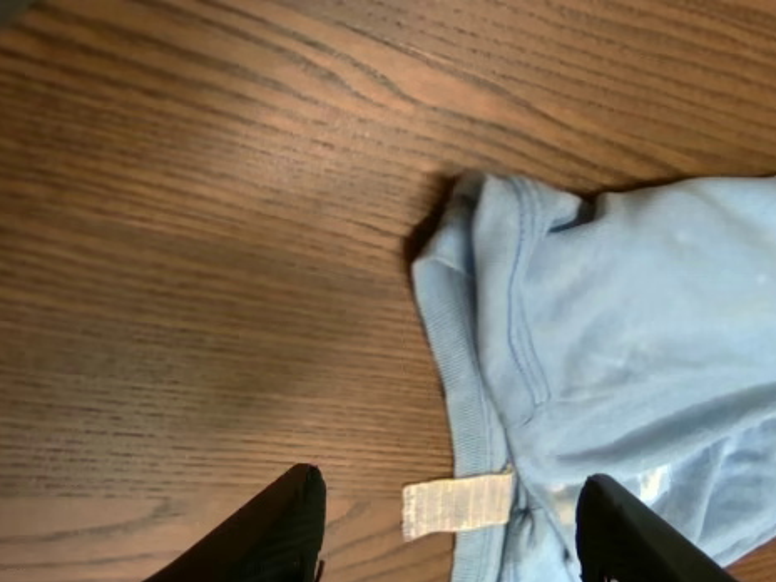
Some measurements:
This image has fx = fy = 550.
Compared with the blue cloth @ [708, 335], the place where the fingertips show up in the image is lower.
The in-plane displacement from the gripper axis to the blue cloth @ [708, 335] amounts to 0.117 m right and 0.051 m down.
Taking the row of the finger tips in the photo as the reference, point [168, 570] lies below it.
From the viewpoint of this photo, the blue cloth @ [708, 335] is 0.250 m away.
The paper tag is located 0.145 m from the end effector's fingertips.
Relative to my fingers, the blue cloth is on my right.
